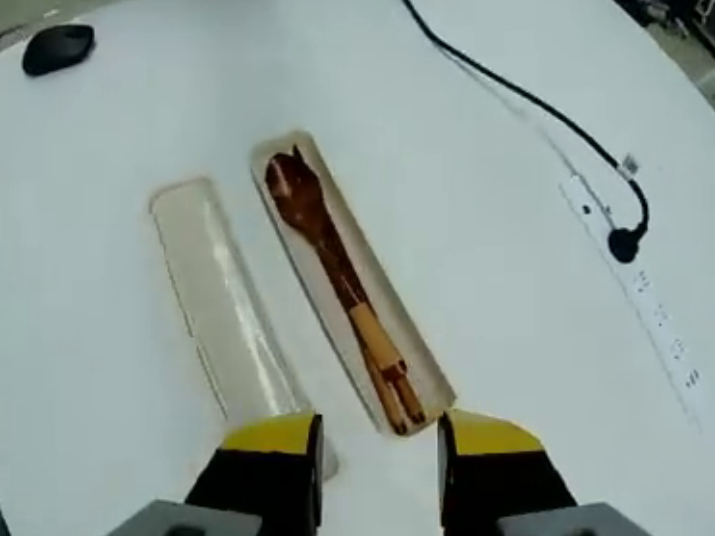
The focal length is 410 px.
how far away is the spot at pixel (571, 232) from the camera in this shot
[centimeters] Return JSON.
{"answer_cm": 35.2}
In the actual world, the spot at pixel (494, 216) is how far from the black mouse seen at (56, 49), in centimeters? Return JSON.
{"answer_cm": 49.7}
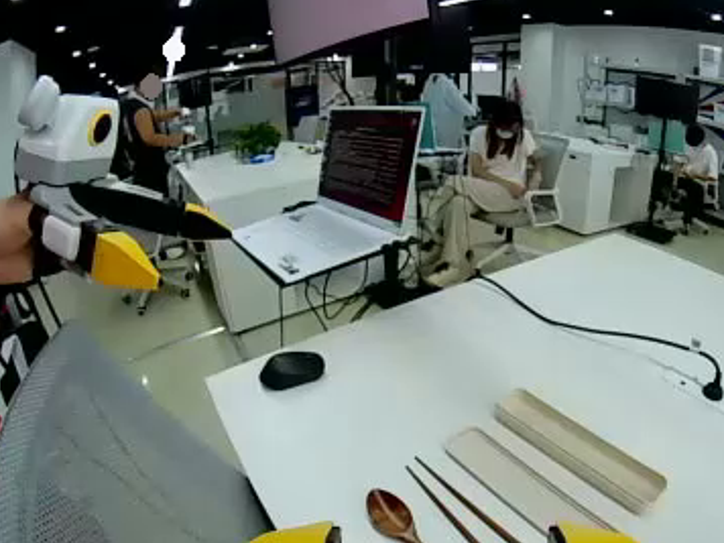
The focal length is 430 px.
how far away is the black mouse seen at (289, 373) from the camera in this shot
[centimeters] Return JSON.
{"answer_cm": 53.8}
In the actual world, the spot at pixel (716, 114) is how far from the black mouse seen at (289, 373), in centimeters? Return JSON.
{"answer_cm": 484.0}
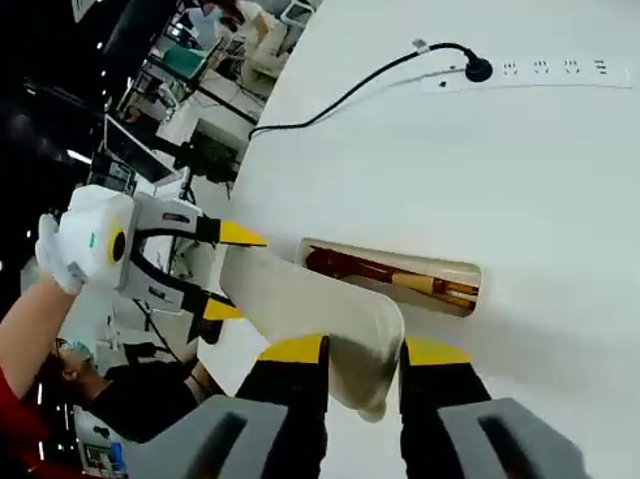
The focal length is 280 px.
how far away is the spot at pixel (557, 24) from the camera in this shot
[centimeters] Return JSON.
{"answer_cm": 17.4}
In the actual world, the spot at pixel (194, 151) is how far from the open cutlery case seen at (391, 279), in centimeters? Return JSON.
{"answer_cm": 69.5}
